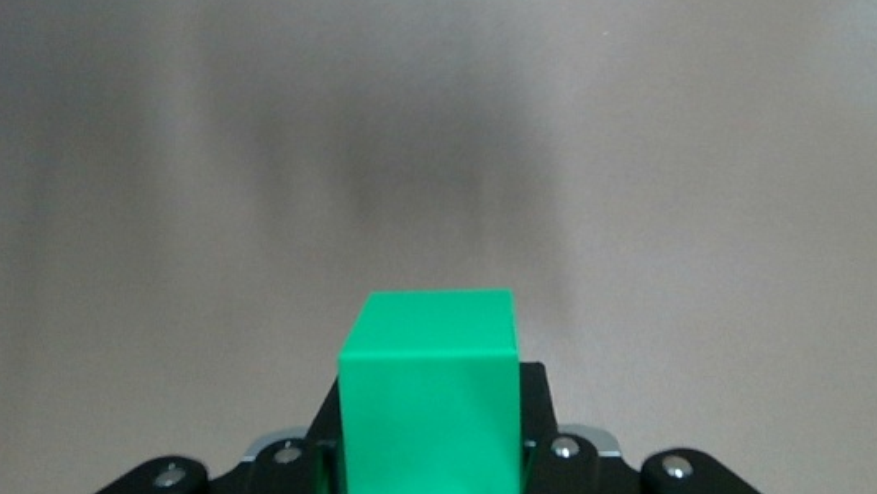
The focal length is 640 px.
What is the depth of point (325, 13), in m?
0.27
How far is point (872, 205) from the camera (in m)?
0.27
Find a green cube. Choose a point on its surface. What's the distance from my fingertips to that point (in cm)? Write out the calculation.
Where the fingertips would meet: at (442, 396), depth ≈ 16.4 cm
Green cube: at (431, 360), depth ≈ 12.3 cm
Ahead = object depth - fingertip depth = 12.3 - 16.4 = -4.1 cm
Right of the fingertips ≈ 0.1 cm
Down from the fingertips ≈ -2.2 cm
Total distance = √(ahead² + right² + down²) = √((-4.1)² + 0.1² + (-2.2)²) = 4.7 cm
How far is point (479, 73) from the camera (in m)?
0.27
